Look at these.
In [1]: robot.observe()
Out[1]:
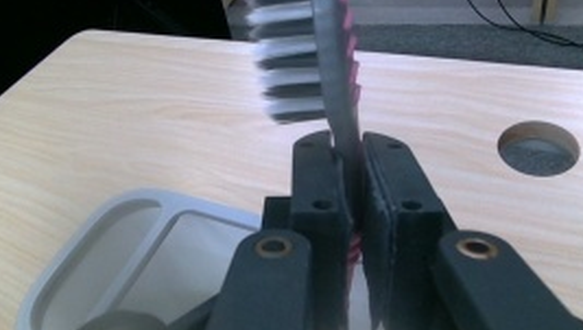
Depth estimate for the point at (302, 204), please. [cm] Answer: 8
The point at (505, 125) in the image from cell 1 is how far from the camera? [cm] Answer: 33
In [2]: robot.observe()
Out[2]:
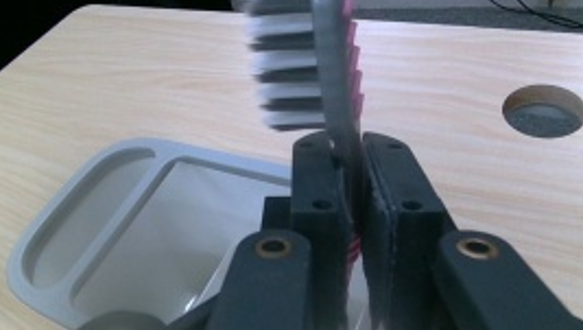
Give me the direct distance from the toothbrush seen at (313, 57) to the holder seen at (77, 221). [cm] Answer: 15
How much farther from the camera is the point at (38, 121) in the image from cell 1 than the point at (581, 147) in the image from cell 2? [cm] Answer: 21
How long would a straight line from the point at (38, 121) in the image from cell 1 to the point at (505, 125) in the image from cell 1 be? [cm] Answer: 44
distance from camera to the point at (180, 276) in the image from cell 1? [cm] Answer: 24
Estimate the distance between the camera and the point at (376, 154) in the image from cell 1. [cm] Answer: 10
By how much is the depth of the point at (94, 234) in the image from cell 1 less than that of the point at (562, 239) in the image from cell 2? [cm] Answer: 4
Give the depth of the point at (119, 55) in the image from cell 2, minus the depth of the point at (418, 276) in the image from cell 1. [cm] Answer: 41
